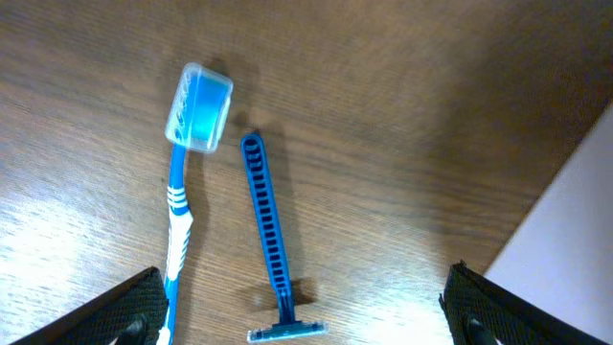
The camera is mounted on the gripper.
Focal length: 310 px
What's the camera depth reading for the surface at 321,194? 166 mm
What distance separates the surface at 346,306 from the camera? 181 mm
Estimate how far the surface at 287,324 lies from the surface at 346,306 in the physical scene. 36 mm
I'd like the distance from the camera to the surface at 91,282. 176 mm
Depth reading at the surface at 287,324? 169 mm
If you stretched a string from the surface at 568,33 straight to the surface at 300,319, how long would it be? 205 mm
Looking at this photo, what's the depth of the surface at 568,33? 150 mm
